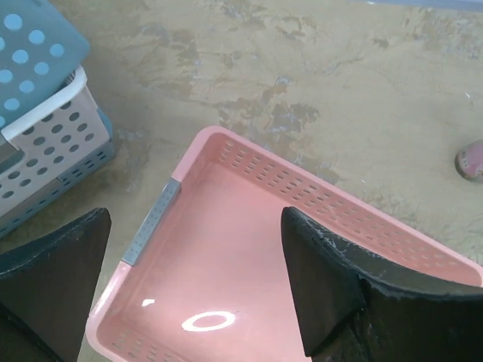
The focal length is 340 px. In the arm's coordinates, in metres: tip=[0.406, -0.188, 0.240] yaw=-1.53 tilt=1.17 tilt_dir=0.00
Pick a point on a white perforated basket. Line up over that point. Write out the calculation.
White perforated basket: at (29, 165)
Spot straight below the gripper: (184, 250)
Offset right in the image: about -0.116 m
Offset up in the image: about 0.050 m
Image right, in the arm's axes = (cos(yaw), sin(yaw)) = (cos(-1.53), sin(-1.53)) = (0.041, -0.999)
Image up, in the arm's axes = (-sin(yaw), cos(yaw)) = (0.999, 0.041)
Move = offset right * image right + offset up * image up = -0.116 * (0.041, -0.999) + 0.050 * (0.999, 0.041) = (0.045, 0.118) m
Target = tip + move = (0.406, -0.188) + (0.045, 0.118) = (0.451, -0.070) m
Distance to move = sqrt(0.045^2 + 0.118^2) = 0.126 m
Already lined up (within 0.02 m)? 0.126 >= 0.02, so no
